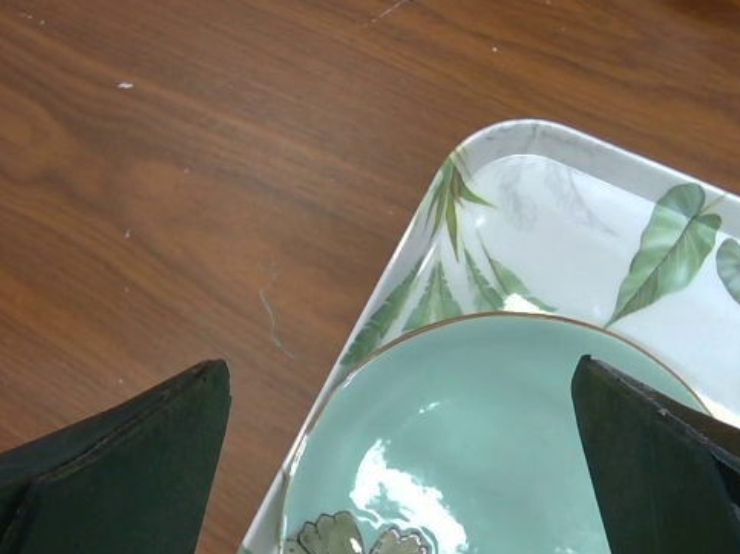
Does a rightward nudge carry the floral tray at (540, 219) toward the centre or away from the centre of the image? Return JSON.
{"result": "away from the centre"}
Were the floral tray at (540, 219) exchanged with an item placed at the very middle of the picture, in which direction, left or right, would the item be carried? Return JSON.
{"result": "right"}
